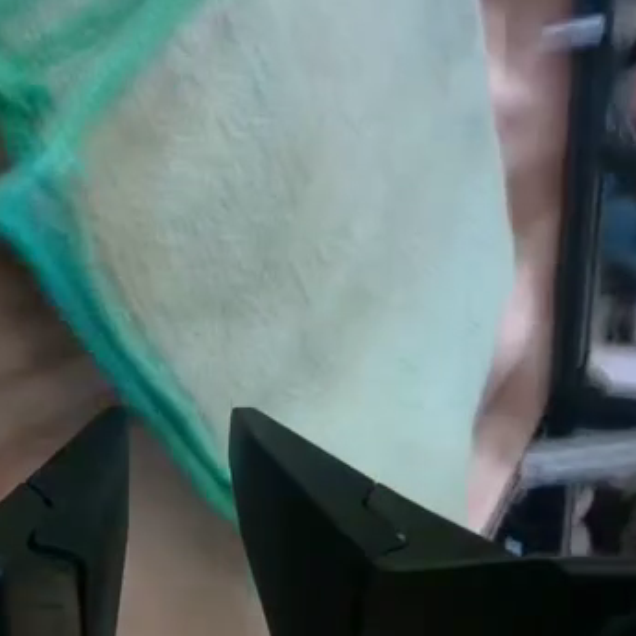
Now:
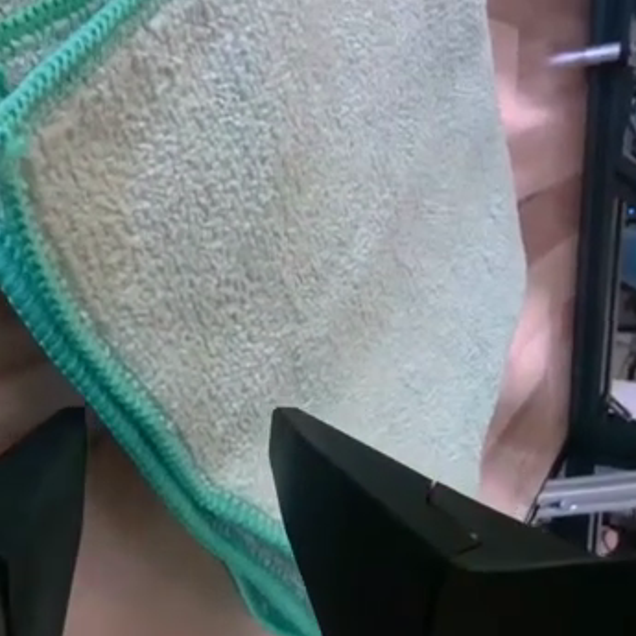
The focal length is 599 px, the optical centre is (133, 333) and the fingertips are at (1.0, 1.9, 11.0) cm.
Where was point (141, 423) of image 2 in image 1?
[170, 409]
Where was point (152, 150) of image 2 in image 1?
[179, 152]
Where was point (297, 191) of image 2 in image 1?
[306, 183]
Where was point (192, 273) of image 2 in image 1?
[215, 267]
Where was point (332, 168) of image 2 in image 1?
[338, 160]
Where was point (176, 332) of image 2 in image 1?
[201, 322]
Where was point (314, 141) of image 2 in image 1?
[322, 136]
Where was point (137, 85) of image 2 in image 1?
[166, 92]
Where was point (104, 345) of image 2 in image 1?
[139, 338]
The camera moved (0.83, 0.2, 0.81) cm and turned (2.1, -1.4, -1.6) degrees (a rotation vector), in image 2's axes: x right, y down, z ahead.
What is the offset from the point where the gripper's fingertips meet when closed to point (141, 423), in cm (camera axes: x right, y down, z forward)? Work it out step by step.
Same point in image 1: (170, 409)
Lens distortion: small
Corrected for the turn = (170, 409) rotated by (-2.1, 1.4, 1.6) degrees = (182, 433)
Disparity in x = 182 − 141 = 41 px
Pixels from centre = 182 − 133 = 49 px
Depth = (focal length × move right − pixels from centre × move ahead) / disparity = (599 × 0.83 − 49 × 0.81) / 41 = (497.17 − 39.69) / 41 = 457.48 / 41 = 11.2 cm
Right of the camera = (x − centre x) × depth / focal length = (141 − 133) × 11.2 / 599 = 0.1 cm
Down from the camera = (y − centre y) × depth / focal length = (423 − 333) × 11.2 / 599 = 1.7 cm
Offset = (right, down, depth) − fingertips = (0.1, 1.7, 11.2) − (1.0, 1.9, 11.0) = (-0.9, -0.2, 0.2) cm
If I closed now, would that point be between the fingertips? yes
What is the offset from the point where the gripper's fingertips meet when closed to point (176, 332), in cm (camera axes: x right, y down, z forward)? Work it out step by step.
Same point in image 1: (201, 322)
Lens distortion: small
Corrected for the turn = (201, 322) rotated by (-2.1, 1.4, 1.6) degrees = (216, 346)
Disparity in x = 216 − 176 = 40 px
Pixels from centre = 216 − 133 = 83 px
Depth = (focal length × move right − pixels from centre × move ahead) / disparity = (599 × 0.83 − 83 × 0.81) / 40 = (497.17 − 67.23) / 40 = 429.94 / 40 = 10.7 cm
Right of the camera = (x − centre x) × depth / focal length = (176 − 133) × 10.7 / 599 = 0.8 cm
Down from the camera = (y − centre y) × depth / focal length = (332 − 333) × 10.7 / 599 = 0.0 cm
Offset = (right, down, depth) − fingertips = (0.8, 0.0, 10.7) − (1.0, 1.9, 11.0) = (-0.2, -1.9, -0.3) cm
If I closed now, would that point be between the fingertips? no
